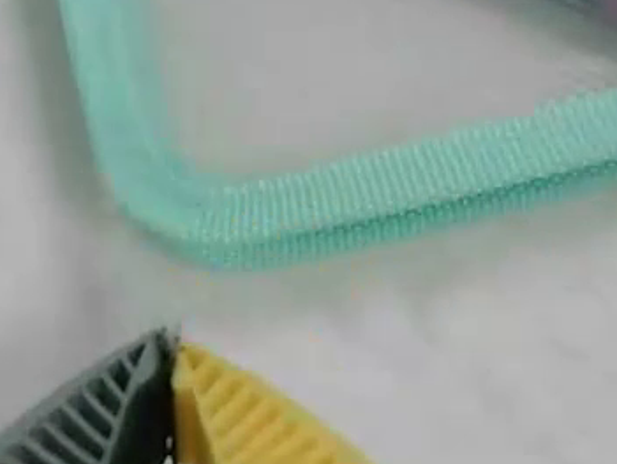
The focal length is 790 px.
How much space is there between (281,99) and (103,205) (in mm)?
46

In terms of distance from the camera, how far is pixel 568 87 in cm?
17.8

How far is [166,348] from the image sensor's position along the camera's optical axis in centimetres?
13.4

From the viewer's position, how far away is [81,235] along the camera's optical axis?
0.567 feet

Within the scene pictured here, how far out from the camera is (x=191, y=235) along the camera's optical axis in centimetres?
16.6

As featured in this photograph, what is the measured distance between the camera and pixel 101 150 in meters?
0.171

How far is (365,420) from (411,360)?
0.015 meters

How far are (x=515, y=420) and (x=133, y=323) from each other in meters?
0.081

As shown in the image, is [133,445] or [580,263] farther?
[580,263]

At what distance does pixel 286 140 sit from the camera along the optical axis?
177 millimetres

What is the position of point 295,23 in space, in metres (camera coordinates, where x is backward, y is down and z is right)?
(-0.182, -0.047, -0.003)

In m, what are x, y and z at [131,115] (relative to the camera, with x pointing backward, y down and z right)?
(-0.173, -0.026, -0.039)

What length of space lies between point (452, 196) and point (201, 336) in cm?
6.0

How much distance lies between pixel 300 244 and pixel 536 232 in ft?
0.160

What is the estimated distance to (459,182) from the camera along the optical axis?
6.53 inches

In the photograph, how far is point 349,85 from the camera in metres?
0.179

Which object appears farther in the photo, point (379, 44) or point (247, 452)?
point (379, 44)

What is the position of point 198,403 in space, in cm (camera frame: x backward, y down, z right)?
(-11.8, 2.6, -1.6)

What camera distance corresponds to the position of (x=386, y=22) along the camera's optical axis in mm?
182

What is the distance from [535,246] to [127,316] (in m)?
0.087
